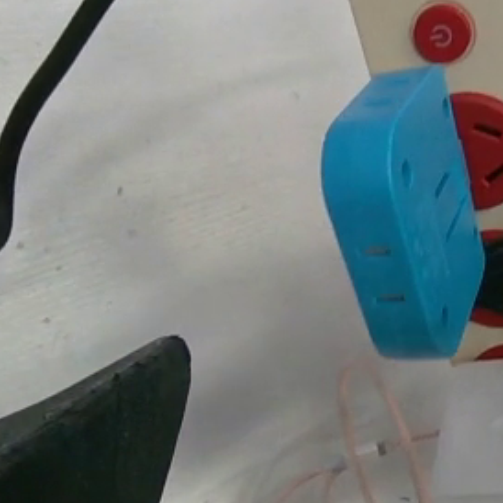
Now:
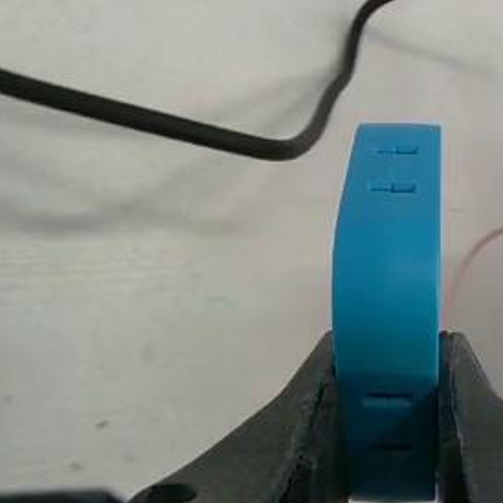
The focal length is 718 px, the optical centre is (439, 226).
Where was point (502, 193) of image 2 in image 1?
hidden
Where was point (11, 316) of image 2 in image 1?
out of view
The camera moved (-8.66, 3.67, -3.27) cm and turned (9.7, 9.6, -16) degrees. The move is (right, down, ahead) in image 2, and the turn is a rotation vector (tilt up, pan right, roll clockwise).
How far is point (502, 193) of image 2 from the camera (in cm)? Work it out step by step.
In image 1: hidden, so can't triangulate
Depth by eye ≈ 46.3 cm
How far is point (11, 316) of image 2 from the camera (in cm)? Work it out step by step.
In image 1: out of view, so can't triangulate
Depth by eye ≈ 23.7 cm
